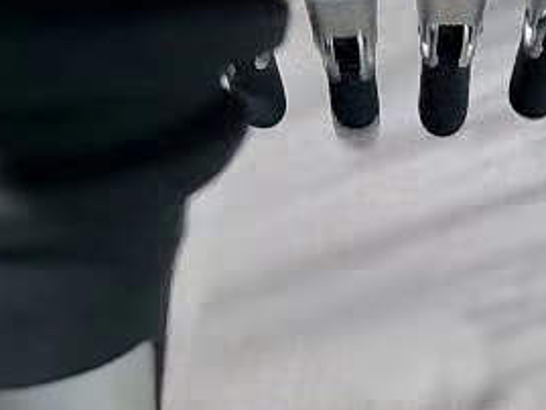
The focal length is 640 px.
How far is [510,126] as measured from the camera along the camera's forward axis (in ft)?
2.54

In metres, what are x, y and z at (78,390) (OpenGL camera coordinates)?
(-0.021, -0.020, -0.073)

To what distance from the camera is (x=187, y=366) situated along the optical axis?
742mm

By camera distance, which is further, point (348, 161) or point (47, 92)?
point (348, 161)

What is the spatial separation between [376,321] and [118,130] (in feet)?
2.15

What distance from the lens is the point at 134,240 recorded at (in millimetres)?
70

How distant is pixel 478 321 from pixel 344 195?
235 millimetres

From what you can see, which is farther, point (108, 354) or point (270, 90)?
point (270, 90)

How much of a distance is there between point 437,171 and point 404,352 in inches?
9.23

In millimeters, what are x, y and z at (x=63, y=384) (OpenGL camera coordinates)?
(-22, -19, -71)

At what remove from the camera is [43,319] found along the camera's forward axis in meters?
0.07

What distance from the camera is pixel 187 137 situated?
71 mm

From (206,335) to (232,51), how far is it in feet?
2.31

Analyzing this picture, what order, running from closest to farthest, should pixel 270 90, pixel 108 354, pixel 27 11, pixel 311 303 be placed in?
pixel 27 11 → pixel 108 354 → pixel 270 90 → pixel 311 303

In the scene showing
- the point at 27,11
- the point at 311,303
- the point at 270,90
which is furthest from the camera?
the point at 311,303

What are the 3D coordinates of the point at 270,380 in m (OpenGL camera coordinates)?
(-0.003, -0.192, -0.698)

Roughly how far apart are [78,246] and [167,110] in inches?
0.61

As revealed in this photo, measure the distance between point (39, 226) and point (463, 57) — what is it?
141 mm

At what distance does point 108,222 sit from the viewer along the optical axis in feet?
0.21

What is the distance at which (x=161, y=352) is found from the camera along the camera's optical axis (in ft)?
0.29

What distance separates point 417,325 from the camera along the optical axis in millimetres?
671

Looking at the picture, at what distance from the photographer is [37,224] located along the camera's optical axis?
6.1 cm

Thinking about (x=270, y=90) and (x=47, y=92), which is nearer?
(x=47, y=92)
